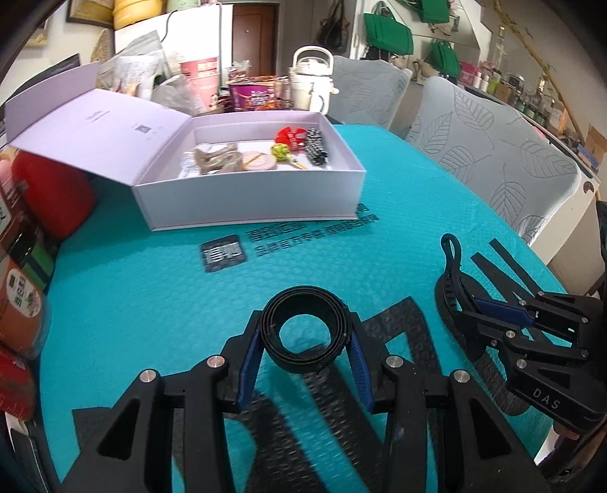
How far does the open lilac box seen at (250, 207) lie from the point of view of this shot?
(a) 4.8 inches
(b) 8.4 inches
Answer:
(b)
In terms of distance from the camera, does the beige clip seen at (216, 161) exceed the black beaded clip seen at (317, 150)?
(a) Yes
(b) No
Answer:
(b)
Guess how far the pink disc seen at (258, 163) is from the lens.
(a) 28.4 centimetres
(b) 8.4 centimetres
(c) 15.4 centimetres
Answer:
(a)
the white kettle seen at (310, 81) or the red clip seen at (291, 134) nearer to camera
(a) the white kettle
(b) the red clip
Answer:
(b)
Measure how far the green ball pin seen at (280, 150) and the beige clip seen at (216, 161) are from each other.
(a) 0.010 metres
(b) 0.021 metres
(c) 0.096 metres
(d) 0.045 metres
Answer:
(c)
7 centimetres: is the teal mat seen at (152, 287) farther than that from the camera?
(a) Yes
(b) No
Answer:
(a)
